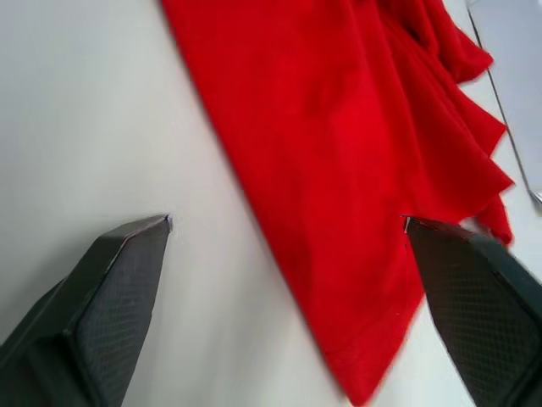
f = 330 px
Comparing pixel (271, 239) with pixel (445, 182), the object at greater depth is pixel (445, 182).
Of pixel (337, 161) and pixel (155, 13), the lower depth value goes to pixel (155, 13).
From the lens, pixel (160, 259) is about 9 centimeters away.
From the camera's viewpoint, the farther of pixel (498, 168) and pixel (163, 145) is pixel (498, 168).
